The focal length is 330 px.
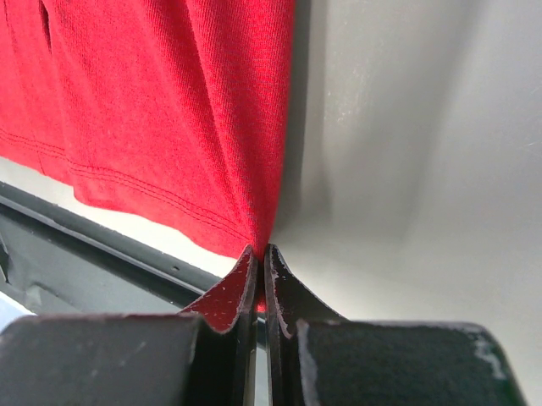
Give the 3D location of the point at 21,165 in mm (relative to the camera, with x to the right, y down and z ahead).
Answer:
(-183, -30, 241)

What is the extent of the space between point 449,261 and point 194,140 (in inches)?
4.36

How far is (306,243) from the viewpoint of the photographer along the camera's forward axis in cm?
15.1

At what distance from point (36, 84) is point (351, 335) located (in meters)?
0.218

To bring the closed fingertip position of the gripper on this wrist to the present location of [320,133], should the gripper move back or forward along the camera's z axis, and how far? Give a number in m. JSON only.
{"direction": "back", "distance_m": 0.023}

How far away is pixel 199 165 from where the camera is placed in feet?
0.492

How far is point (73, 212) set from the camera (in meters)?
0.250

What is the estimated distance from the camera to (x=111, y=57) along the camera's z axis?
0.483ft

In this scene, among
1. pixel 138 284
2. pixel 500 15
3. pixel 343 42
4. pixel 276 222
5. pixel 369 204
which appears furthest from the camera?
pixel 138 284

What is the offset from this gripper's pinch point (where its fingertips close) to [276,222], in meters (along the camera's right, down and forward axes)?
(0.006, -0.013, 0.005)

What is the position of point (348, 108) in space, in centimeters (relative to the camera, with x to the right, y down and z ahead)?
(2.7, -3.4, 11.7)

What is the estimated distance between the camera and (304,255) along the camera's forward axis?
0.155 meters

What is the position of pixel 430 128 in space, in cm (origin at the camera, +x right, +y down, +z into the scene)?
(5.2, -2.5, 10.8)

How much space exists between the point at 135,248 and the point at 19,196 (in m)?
0.132

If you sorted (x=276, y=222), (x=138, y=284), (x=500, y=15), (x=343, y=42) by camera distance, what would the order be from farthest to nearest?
(x=138, y=284)
(x=276, y=222)
(x=343, y=42)
(x=500, y=15)

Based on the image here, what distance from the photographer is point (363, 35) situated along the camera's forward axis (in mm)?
105

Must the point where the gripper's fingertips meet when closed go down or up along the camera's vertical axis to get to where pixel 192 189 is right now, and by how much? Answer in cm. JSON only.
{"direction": "up", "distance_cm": 2.8}

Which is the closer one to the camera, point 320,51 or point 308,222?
point 320,51

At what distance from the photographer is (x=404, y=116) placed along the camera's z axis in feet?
0.360

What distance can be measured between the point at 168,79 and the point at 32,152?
5.51 inches

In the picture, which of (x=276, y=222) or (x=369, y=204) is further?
(x=276, y=222)

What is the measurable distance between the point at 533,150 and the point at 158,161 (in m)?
0.147

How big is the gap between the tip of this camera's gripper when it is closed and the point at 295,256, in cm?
1.8

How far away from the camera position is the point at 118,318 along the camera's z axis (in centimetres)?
3.4

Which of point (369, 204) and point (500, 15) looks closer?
point (500, 15)

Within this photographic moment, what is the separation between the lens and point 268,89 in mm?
118

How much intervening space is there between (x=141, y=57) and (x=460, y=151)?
0.131 meters
